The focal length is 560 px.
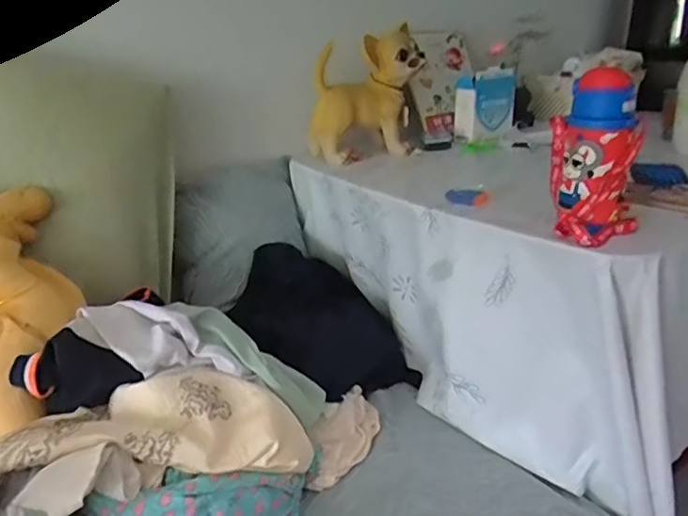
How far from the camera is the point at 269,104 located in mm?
1117

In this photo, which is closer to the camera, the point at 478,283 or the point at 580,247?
the point at 580,247

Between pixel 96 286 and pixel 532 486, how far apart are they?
70.9 cm

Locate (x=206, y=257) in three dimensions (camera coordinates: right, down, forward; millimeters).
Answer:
(-259, -1, 1066)

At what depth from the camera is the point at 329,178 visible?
3.326 feet

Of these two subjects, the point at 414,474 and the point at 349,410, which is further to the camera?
the point at 349,410

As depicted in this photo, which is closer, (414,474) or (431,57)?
(414,474)

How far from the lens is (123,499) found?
63.1cm

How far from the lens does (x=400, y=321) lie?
39.71 inches

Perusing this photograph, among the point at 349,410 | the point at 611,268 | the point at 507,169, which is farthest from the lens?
the point at 507,169

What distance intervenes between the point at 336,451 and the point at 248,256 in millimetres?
400

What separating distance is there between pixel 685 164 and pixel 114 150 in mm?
1167

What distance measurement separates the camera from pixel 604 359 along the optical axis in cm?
68.8

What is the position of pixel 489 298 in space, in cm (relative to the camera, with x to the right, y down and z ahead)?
(19.6, 5.4, 76.0)

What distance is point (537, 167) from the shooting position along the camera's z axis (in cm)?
104.0

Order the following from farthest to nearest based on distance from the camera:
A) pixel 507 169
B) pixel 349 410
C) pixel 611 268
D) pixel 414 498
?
1. pixel 507 169
2. pixel 349 410
3. pixel 414 498
4. pixel 611 268

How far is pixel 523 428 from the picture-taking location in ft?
2.633

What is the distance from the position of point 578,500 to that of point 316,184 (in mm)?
665

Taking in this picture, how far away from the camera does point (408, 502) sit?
73.2 cm

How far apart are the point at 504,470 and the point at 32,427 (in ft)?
2.055

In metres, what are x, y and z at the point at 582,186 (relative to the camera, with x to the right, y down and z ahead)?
(0.282, -0.084, 0.668)

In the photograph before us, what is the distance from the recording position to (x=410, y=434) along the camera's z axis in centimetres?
85.6

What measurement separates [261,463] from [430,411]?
1.086 feet
